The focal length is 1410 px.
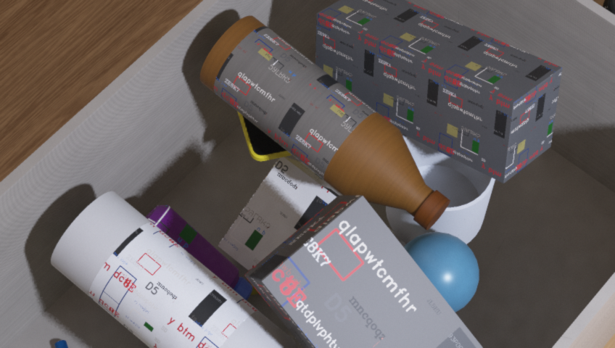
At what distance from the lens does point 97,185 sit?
1.172 meters

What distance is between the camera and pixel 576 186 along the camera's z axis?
1.311 meters

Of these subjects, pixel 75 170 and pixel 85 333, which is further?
pixel 85 333

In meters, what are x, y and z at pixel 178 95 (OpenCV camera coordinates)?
(-0.109, -0.066, 1.190)

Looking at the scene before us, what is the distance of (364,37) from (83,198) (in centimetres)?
26.7

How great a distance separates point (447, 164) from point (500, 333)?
156 mm

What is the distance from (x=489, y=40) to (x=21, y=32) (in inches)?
51.49

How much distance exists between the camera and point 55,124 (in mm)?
2191

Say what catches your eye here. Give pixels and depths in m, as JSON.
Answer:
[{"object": "bottle", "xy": [318, 120], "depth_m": 1.097}]

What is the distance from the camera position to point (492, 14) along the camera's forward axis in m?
1.244

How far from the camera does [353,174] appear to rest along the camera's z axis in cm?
109.1

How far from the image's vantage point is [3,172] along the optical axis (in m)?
2.148

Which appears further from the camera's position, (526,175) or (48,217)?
(526,175)

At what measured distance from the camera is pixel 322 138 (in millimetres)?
1096

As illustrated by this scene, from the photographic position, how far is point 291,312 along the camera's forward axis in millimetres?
1009

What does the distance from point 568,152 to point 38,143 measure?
108.3cm

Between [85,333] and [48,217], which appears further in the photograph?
[85,333]

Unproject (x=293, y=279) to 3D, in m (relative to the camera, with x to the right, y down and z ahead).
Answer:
(-0.010, 0.076, 1.010)
